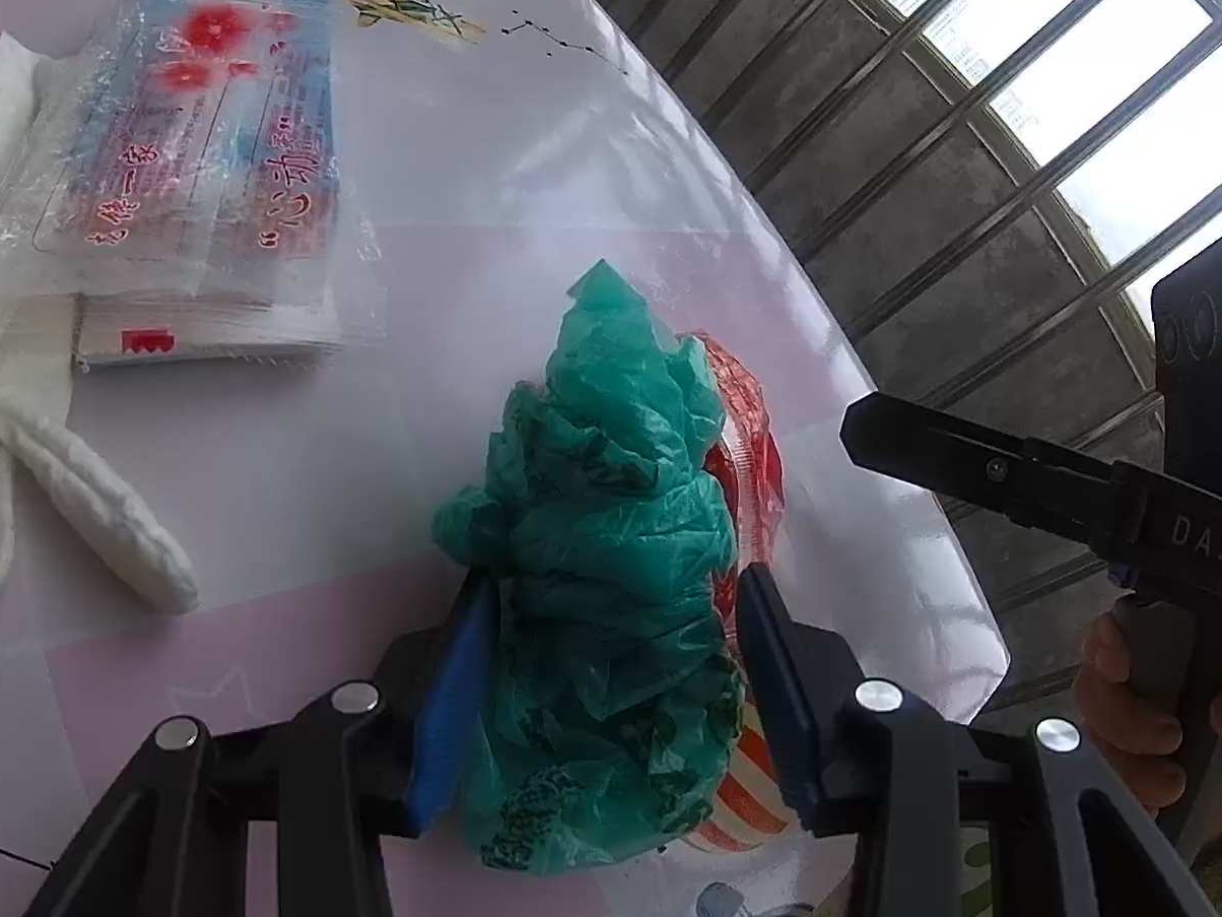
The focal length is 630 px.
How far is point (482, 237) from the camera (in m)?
0.199
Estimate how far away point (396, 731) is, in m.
0.072
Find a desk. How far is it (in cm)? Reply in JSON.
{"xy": [519, 169], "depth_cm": 22.7}
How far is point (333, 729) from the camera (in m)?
0.067
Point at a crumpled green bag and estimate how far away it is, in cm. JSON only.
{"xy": [610, 595], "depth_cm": 10.6}
